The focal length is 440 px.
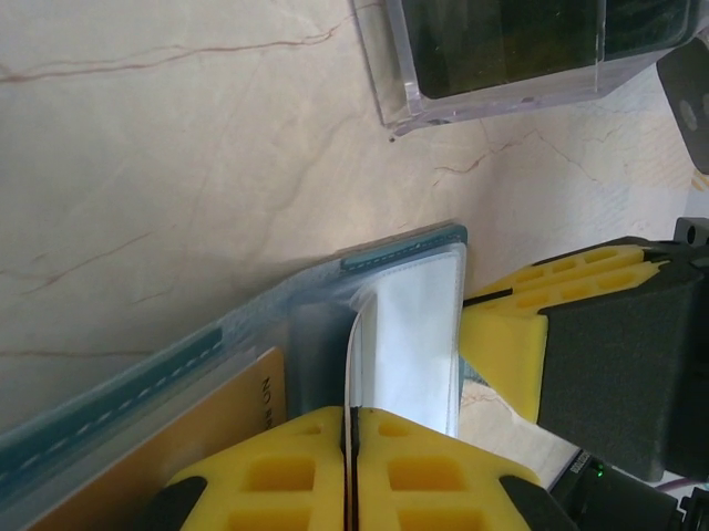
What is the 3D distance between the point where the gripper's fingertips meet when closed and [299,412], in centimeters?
1.9

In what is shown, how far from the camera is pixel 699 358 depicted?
11.3 cm

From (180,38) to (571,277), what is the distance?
13.2cm

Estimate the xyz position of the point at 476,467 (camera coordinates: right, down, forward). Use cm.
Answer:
(1.9, 3.0, 6.4)

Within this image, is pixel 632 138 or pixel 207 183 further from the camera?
pixel 632 138

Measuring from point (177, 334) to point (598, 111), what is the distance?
22.9cm

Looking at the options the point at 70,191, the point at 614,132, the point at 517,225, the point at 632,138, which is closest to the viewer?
the point at 70,191

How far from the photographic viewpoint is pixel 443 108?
0.358 feet

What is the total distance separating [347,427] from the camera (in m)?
0.077

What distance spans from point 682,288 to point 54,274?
132 millimetres

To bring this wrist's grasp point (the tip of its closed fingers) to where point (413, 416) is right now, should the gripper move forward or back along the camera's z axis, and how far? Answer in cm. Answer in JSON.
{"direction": "forward", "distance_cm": 4.7}

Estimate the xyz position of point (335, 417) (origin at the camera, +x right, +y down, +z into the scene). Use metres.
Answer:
(-0.002, 0.029, 0.082)

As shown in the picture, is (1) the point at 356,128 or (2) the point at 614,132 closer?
(1) the point at 356,128

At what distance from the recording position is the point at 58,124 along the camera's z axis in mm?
64

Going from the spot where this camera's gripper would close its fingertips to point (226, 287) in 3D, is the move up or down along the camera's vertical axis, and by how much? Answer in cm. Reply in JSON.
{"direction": "up", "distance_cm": 3.1}

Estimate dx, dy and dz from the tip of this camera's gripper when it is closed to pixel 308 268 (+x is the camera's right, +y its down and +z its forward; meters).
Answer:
(-0.010, -0.035, 0.012)

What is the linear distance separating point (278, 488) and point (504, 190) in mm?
137

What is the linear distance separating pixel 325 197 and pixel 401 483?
6.4 centimetres

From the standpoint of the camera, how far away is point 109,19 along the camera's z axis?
0.066 metres

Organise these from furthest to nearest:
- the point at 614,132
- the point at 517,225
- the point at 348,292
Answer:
the point at 614,132
the point at 517,225
the point at 348,292

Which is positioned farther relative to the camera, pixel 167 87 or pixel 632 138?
pixel 632 138

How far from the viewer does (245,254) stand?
9.2 cm

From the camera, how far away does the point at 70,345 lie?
7.2cm

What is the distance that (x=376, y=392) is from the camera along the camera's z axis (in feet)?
0.410

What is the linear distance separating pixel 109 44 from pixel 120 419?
0.061 meters

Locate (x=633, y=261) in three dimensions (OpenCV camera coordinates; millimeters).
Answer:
(91, -2, 138)

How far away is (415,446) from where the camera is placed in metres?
0.071
